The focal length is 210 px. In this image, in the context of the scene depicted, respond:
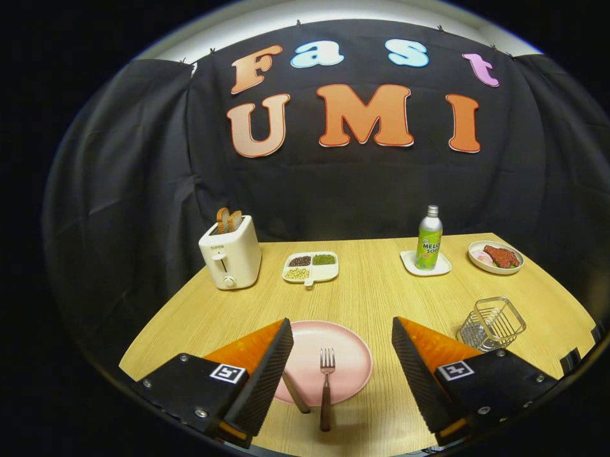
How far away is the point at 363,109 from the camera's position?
616mm

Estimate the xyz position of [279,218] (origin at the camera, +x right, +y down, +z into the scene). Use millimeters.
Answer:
(-111, -51, 886)

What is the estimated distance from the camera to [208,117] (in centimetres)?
76.2

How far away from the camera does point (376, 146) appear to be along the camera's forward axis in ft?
2.19

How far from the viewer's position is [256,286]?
52.3 centimetres

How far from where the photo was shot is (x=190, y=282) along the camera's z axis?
560 millimetres

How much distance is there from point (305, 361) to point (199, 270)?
87.6 cm

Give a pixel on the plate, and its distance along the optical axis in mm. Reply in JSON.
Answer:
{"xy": [346, 355], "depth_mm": 273}

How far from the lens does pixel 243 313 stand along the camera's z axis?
41.9 cm

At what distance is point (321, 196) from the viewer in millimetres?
799

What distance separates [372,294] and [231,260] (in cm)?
34.6

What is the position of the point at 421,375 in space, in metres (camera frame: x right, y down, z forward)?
(0.050, 0.079, 0.060)

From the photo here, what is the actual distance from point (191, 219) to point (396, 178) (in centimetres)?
93.9

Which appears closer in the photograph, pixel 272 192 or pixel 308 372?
pixel 308 372

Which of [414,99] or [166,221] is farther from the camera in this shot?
[166,221]

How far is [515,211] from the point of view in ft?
1.88

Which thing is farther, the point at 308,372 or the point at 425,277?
the point at 425,277

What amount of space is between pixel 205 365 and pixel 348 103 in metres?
0.83
